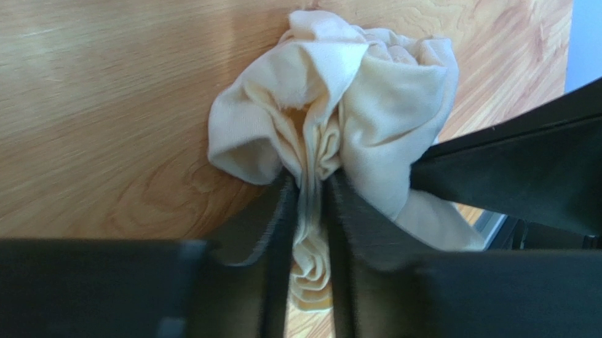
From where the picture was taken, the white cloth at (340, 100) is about 121 mm away.
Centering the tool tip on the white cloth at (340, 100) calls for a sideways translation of 9 mm to the right.
